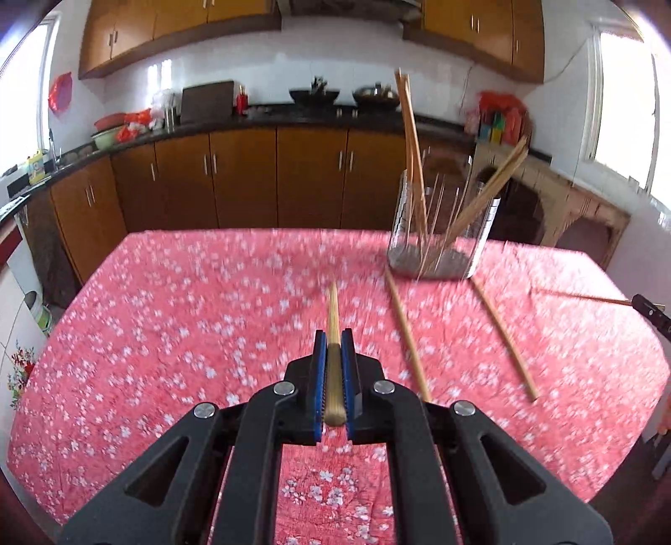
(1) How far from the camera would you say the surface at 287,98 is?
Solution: About 155.1 centimetres.
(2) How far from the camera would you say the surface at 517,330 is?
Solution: About 28.2 centimetres.
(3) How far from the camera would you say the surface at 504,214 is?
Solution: About 117.0 centimetres.
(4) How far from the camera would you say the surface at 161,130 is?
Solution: About 131.6 centimetres.
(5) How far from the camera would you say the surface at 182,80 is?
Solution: About 131.6 centimetres.
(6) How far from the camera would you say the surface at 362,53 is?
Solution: About 137.1 centimetres.
